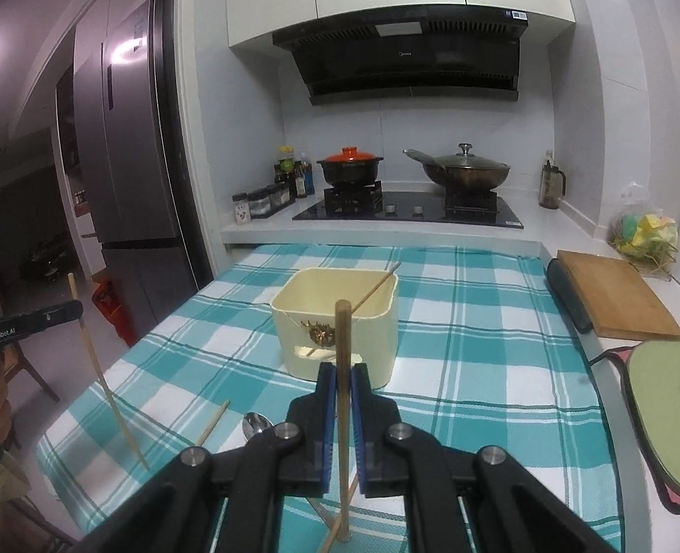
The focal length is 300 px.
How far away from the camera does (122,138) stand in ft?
3.040

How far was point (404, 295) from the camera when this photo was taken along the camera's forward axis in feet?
2.013

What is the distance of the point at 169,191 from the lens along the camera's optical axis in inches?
37.39

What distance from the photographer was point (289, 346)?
0.407 meters

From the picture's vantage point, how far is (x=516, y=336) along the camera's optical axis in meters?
0.450

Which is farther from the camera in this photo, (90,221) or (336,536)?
(90,221)

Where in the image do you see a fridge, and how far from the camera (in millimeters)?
[130, 147], 932 millimeters

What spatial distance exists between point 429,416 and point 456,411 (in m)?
0.037

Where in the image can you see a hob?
[410, 209]

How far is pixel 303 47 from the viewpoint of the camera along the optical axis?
0.928 m

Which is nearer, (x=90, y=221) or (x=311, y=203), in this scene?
(x=311, y=203)

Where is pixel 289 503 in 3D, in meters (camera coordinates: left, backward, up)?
(0.054, -0.253, -0.240)

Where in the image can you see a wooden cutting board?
(617, 295)

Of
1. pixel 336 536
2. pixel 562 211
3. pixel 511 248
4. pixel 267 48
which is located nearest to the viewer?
pixel 336 536

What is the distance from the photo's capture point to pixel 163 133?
817 mm

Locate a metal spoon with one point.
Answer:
(255, 425)

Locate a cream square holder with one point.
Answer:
(376, 339)

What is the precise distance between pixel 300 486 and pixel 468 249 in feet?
2.625

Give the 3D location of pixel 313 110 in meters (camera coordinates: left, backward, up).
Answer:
(0.125, -1.271, 0.781)

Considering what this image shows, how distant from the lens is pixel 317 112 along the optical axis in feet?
4.162

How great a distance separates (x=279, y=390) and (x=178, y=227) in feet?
2.857

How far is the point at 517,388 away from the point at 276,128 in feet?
4.499
